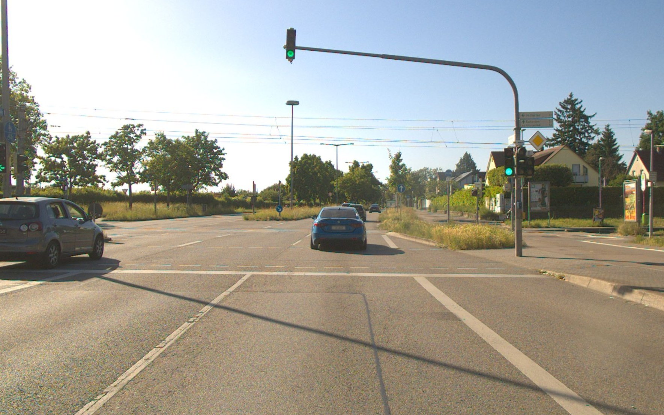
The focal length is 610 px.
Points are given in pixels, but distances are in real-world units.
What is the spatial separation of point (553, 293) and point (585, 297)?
2.10ft

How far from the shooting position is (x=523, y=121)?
58.8 feet

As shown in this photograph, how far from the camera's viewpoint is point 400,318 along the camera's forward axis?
808cm

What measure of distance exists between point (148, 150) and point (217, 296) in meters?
72.4

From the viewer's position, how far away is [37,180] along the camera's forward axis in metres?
68.2

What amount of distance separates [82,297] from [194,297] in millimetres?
1724

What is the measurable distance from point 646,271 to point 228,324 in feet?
32.3

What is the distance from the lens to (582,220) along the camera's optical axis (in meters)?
42.6

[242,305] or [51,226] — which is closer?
[242,305]

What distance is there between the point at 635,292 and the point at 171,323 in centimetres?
759

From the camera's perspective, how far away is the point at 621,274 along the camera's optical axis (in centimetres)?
1251

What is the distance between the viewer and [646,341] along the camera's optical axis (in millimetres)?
6792

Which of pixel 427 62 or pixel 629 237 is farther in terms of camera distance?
pixel 629 237

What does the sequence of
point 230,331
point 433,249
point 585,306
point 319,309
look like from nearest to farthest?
1. point 230,331
2. point 319,309
3. point 585,306
4. point 433,249

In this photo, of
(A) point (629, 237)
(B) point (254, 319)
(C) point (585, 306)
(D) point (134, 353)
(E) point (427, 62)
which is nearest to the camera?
(D) point (134, 353)

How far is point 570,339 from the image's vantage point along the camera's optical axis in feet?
22.6

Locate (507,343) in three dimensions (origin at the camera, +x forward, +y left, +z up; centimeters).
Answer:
(661, -192, -141)

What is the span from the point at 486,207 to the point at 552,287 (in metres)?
40.8

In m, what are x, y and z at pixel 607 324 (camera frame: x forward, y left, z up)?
(7.80, -3.57, -1.44)

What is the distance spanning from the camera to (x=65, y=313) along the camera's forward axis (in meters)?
8.21

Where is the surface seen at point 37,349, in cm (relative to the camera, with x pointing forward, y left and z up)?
(617, 297, -136)

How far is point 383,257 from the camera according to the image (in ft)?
55.3

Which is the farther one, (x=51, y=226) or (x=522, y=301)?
(x=51, y=226)
